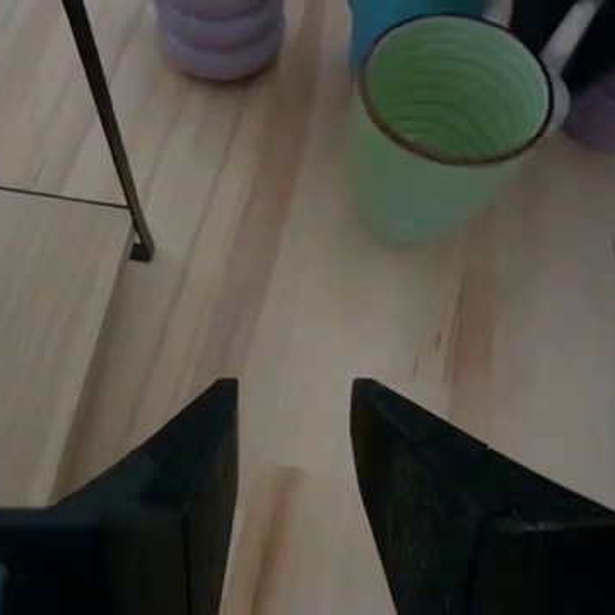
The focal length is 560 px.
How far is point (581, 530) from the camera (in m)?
0.045
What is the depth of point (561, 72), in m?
0.306
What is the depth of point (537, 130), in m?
0.248
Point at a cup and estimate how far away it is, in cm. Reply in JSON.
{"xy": [451, 110], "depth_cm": 29.6}
